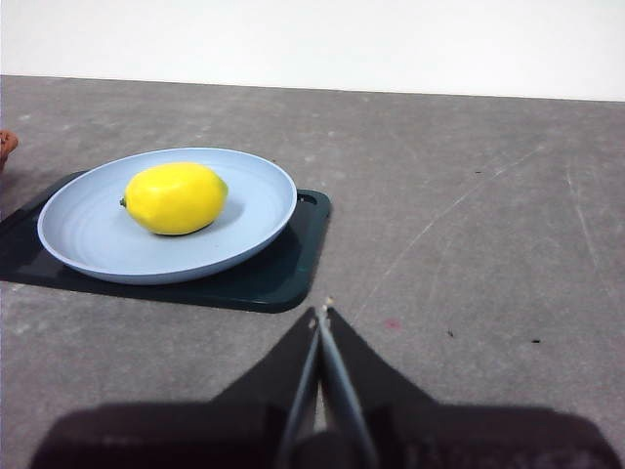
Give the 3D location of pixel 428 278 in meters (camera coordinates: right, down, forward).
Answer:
(0.081, 0.034, 0.329)

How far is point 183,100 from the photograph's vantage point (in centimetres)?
68.4

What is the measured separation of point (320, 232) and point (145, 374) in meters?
0.172

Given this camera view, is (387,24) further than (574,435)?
Yes

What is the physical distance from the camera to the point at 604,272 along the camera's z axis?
336 millimetres

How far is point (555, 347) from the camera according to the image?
0.275m

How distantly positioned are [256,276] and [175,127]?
1.144 feet

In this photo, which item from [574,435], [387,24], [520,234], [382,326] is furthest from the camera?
[387,24]

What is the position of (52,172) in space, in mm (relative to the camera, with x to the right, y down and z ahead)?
(-285, -65, 471)

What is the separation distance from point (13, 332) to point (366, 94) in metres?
0.590

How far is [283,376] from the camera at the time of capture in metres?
0.088

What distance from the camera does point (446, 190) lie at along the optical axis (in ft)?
1.462

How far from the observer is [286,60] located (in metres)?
0.727

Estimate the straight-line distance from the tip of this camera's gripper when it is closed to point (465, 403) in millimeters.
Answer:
155

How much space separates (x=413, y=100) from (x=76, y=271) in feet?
1.795

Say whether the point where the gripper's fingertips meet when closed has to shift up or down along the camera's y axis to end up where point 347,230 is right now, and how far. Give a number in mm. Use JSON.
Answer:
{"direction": "up", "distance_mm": 32}

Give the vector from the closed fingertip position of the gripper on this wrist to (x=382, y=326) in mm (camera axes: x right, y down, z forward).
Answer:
(40, 32, 165)

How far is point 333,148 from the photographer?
53.4 cm

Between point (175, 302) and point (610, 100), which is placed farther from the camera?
point (610, 100)

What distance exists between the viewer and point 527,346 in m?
0.275

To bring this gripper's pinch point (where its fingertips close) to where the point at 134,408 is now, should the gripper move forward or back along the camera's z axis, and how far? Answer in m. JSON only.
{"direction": "back", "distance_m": 0.066}

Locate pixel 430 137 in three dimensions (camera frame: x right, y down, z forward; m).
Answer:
(0.141, -0.123, 0.567)

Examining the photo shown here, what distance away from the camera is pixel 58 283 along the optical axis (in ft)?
1.035

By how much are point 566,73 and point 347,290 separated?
1.932ft

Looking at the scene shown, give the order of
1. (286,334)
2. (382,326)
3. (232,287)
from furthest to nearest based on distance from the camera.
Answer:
(232,287) > (382,326) > (286,334)

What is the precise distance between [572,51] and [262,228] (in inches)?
23.21
